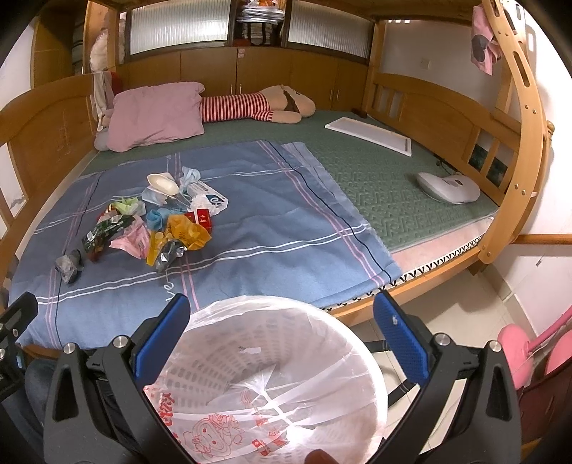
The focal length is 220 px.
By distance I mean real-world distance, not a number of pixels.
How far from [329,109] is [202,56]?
1.067 meters

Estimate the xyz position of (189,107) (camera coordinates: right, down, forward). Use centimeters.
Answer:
(-47.0, -62.5, 90.5)

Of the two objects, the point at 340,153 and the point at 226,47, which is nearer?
the point at 340,153

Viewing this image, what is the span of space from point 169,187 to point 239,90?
3.922 feet

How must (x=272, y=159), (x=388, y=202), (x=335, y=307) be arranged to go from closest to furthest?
1. (x=335, y=307)
2. (x=388, y=202)
3. (x=272, y=159)

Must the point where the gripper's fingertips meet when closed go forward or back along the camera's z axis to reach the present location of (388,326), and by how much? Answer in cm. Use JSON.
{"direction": "back", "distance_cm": 3.9}

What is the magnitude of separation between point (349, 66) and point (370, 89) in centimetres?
26.1

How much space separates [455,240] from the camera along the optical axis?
516 millimetres

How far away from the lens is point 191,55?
100.6 centimetres

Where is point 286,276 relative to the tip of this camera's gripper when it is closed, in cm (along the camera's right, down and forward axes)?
(0.5, 4.1, 25.5)

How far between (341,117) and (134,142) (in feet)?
4.180

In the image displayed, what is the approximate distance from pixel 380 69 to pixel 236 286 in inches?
76.11

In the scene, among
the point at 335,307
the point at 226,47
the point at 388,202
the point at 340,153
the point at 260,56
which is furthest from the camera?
the point at 260,56

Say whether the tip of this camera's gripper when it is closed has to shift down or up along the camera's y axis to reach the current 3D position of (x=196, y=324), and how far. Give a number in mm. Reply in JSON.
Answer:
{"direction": "down", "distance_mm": 80}

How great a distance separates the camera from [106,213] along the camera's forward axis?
381mm

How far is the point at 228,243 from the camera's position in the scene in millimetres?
424

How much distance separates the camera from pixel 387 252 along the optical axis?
0.442m

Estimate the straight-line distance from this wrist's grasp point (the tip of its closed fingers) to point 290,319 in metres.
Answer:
0.160

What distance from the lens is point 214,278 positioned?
36.3 centimetres

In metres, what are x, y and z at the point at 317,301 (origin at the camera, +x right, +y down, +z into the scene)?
(0.059, 0.119, 0.359)

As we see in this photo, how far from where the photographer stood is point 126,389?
0.132 feet

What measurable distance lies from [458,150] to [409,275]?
101.8 centimetres

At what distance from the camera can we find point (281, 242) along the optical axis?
0.440m

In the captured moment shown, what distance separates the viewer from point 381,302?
99 mm

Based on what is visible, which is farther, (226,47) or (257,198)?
(226,47)

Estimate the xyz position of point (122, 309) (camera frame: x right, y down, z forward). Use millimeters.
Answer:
(-281, 136, 291)

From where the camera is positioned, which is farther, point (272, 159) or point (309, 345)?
point (272, 159)
